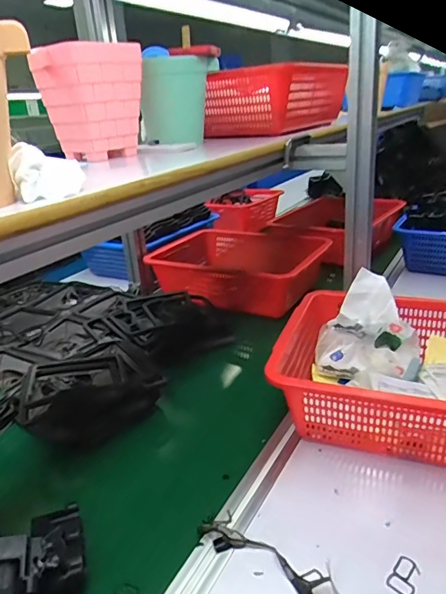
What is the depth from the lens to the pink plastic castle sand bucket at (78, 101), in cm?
70.3
